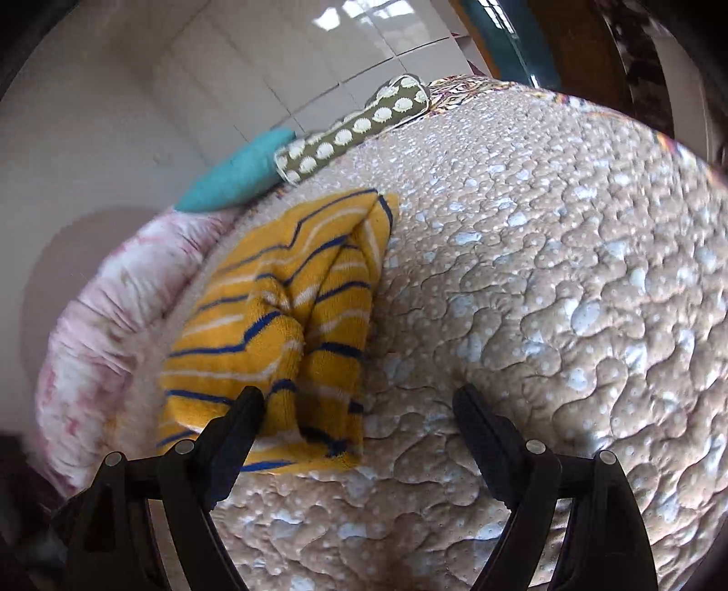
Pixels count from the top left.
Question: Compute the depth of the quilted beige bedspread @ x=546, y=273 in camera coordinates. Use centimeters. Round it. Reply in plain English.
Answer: Approximately 12cm.

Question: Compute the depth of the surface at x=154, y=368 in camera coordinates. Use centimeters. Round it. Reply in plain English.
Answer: Approximately 40cm.

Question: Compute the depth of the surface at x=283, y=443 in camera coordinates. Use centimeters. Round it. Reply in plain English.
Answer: Approximately 10cm.

